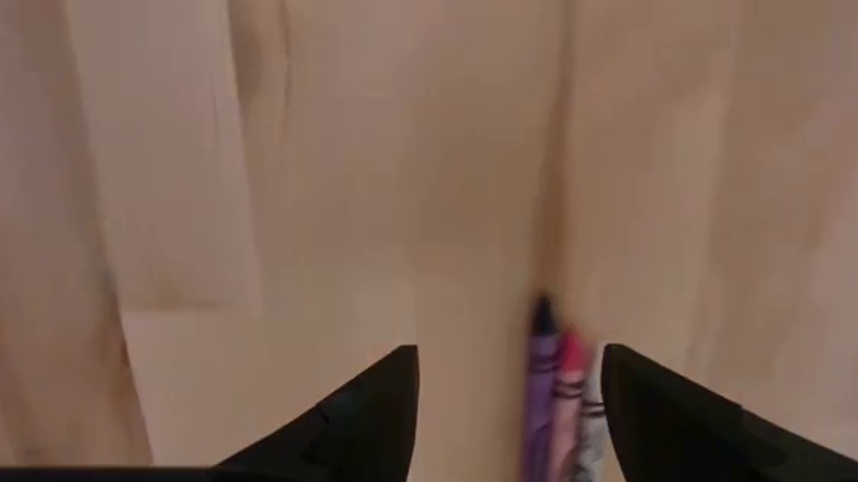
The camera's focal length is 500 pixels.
is the gripper on target to within 10 mm relative to the purple crayon at pixel [544, 350]? Nope
is the robot's gripper to the right of the pink crayon at pixel [567, 389]? Nope
